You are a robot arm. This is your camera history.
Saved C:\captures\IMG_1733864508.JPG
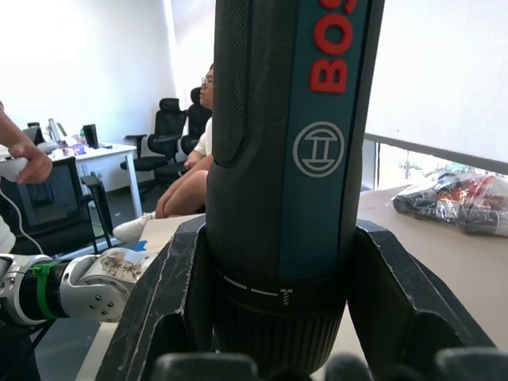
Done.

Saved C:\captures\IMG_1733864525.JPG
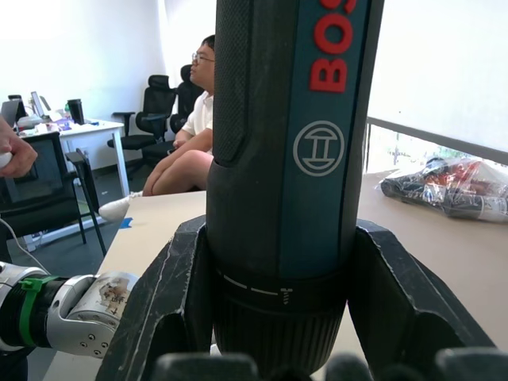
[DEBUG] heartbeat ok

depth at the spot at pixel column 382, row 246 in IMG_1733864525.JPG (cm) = 7.1
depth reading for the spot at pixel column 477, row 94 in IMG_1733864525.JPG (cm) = 80.7
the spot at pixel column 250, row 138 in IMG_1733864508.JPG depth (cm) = 6.3
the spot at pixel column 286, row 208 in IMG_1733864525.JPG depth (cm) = 6.4
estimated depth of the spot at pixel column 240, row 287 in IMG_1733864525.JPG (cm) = 7.3
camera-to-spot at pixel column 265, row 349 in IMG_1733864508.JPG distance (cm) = 7.7
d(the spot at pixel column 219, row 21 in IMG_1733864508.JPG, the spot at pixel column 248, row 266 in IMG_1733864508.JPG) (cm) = 5.3
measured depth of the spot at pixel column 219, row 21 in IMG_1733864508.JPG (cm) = 6.4
